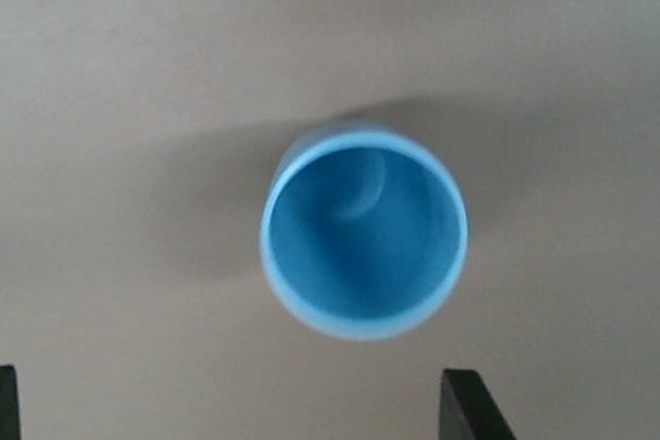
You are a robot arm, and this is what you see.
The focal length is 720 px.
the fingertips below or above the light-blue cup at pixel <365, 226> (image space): Below.
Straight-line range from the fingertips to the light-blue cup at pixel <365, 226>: 20.7 cm.
